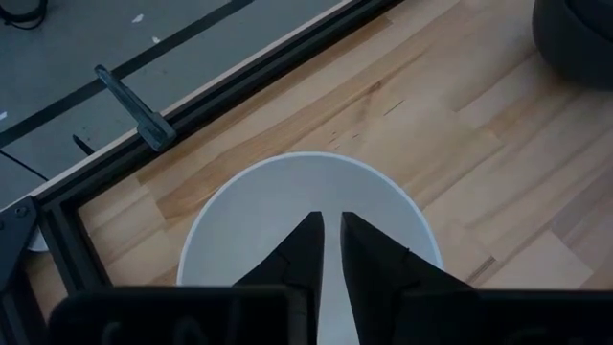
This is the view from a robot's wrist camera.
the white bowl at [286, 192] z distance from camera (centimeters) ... 21
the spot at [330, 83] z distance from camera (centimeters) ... 30
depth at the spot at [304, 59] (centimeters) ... 31
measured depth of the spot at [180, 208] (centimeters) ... 26
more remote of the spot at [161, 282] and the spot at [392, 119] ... spot at [392, 119]
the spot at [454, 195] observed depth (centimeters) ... 26
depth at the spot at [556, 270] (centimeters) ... 23
